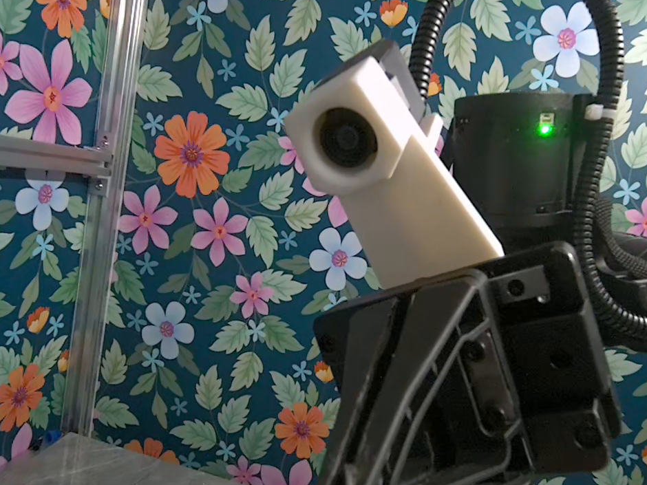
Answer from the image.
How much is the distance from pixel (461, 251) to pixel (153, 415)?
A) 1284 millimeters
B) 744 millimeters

B) 744 millimeters

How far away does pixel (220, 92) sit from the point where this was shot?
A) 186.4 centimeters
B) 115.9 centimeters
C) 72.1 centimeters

C) 72.1 centimeters

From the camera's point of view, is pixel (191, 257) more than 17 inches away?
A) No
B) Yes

B) Yes

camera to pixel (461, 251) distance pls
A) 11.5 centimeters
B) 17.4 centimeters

B) 17.4 centimeters

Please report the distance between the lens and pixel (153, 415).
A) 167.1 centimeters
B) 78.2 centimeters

B) 78.2 centimeters

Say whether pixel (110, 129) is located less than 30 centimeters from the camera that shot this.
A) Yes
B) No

B) No

